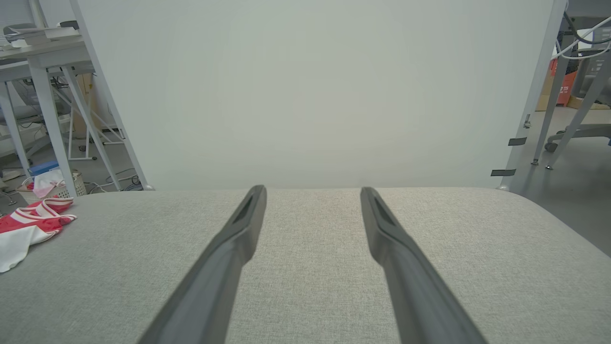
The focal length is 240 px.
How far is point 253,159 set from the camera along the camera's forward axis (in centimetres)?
75.0

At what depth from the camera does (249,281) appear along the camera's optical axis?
0.931ft

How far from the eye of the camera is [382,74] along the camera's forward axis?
0.591m

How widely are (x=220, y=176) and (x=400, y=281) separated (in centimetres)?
79.4

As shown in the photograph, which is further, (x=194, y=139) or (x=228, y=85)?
(x=194, y=139)

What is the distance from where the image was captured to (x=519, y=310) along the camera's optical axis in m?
0.229

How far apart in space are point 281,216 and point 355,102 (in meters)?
0.389

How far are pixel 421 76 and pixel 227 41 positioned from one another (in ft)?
1.654

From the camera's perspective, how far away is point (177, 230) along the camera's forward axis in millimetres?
387

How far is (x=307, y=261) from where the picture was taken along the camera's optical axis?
30.7 cm

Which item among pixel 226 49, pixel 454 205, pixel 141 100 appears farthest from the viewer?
pixel 141 100

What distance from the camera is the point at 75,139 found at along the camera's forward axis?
7.179ft

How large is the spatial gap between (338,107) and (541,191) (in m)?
1.186

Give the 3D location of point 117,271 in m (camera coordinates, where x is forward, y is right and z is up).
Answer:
(0.313, -0.258, -0.139)

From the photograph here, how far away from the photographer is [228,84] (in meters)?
0.653

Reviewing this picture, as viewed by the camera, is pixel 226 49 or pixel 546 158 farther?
pixel 546 158

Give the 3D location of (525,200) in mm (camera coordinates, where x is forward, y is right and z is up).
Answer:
(428, 416, -56)

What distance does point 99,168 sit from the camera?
71.53 inches

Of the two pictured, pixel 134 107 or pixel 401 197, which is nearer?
pixel 401 197

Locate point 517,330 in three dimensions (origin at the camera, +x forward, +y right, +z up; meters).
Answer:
(0.212, 0.204, -0.153)

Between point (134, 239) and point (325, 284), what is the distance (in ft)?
1.029

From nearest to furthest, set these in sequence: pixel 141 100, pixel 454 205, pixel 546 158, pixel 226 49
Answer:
pixel 454 205 → pixel 226 49 → pixel 141 100 → pixel 546 158

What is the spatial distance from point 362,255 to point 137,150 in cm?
83.7
